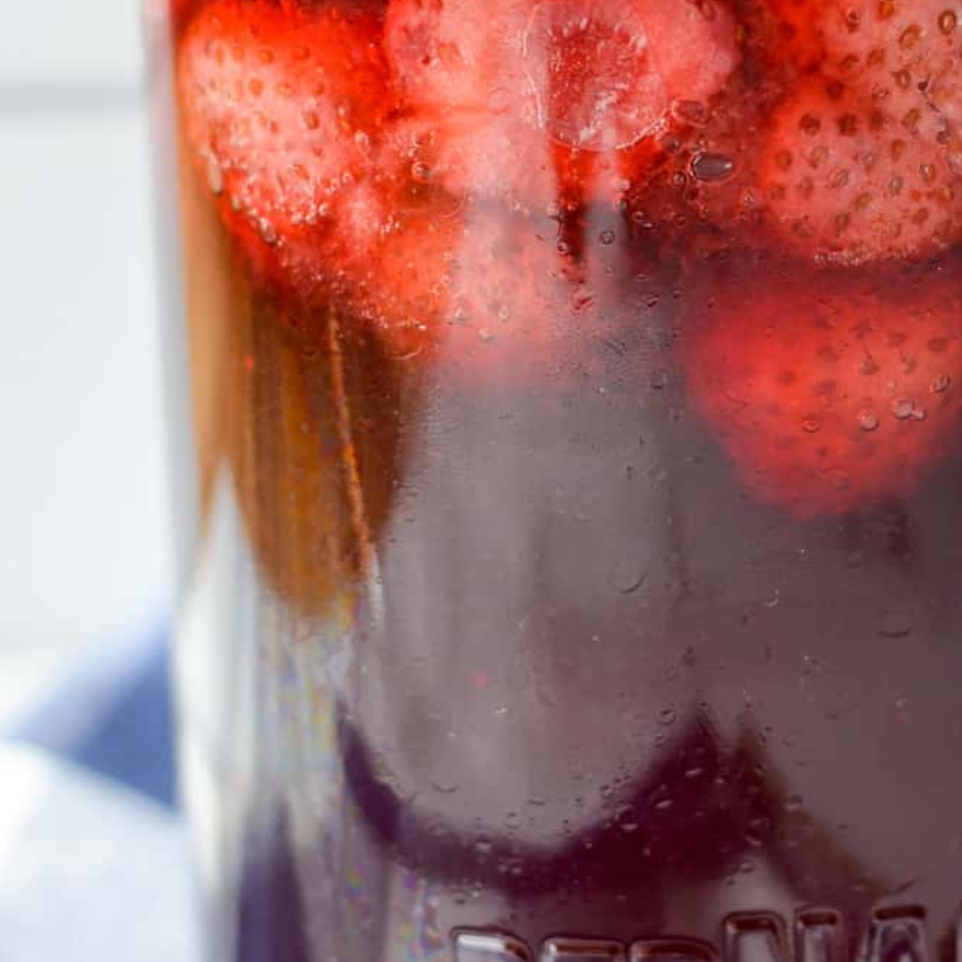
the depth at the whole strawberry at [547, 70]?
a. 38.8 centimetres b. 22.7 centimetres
a

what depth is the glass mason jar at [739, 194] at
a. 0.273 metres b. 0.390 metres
b

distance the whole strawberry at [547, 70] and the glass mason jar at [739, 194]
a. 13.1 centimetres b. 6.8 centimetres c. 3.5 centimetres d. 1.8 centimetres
d

